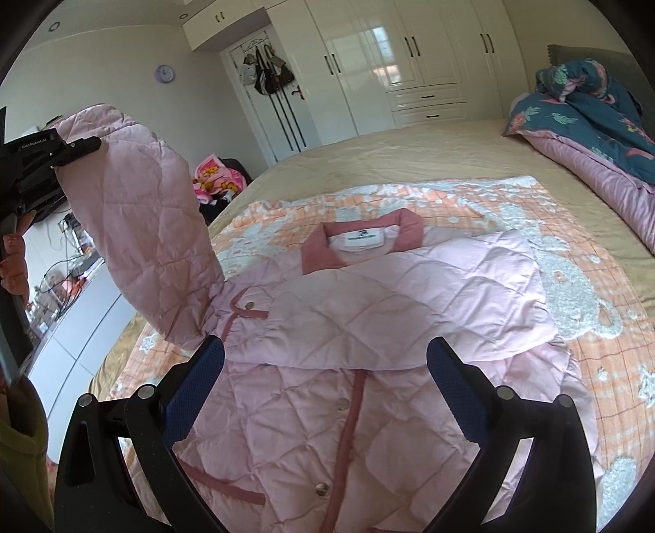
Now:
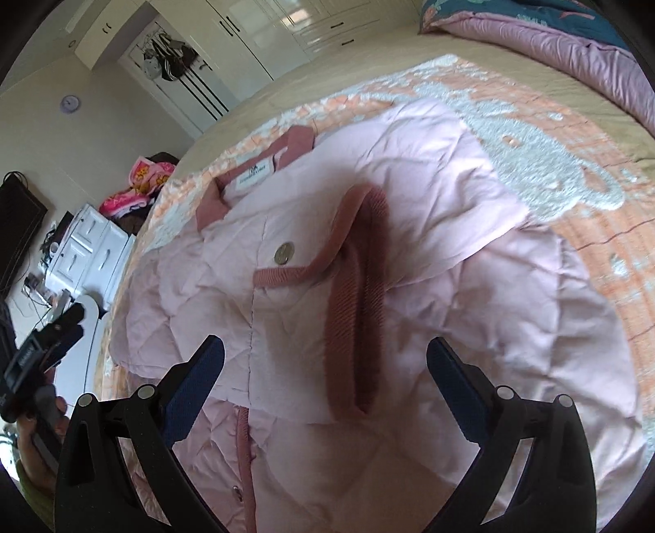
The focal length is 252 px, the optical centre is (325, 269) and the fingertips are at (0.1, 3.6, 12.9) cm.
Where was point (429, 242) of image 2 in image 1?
[502, 340]
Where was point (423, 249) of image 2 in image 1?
[497, 344]
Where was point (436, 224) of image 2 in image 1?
[508, 331]
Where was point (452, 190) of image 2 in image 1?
[520, 312]
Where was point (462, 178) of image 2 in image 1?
[527, 305]
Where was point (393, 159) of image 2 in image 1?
[490, 281]
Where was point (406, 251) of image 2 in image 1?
[487, 343]
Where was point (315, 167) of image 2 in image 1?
[435, 265]
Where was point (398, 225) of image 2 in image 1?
[486, 326]
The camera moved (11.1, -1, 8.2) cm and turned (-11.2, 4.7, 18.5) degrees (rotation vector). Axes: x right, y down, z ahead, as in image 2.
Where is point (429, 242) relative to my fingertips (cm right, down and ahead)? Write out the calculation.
Same point in image 1: (502, 340)
Lens distortion: too large to triangulate
Depth ~ 14.1 cm
Right of the camera ~ 6.2 cm
Down from the camera ~ -1.6 cm
Offset = (right, down, depth) - fingertips = (6.2, -1.6, 14.1) - (0.1, 3.6, 12.9) = (6.1, -5.2, 1.2) cm
Between the fingers? no
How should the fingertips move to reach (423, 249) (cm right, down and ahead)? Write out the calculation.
Same point in image 1: (497, 344)
Lens distortion: too large to triangulate
Depth ~ 14.3 cm
Right of the camera ~ 5.8 cm
Down from the camera ~ -1.2 cm
Offset = (right, down, depth) - fingertips = (5.8, -1.2, 14.3) - (0.1, 3.6, 12.9) = (5.7, -4.8, 1.4) cm
Between the fingers? no
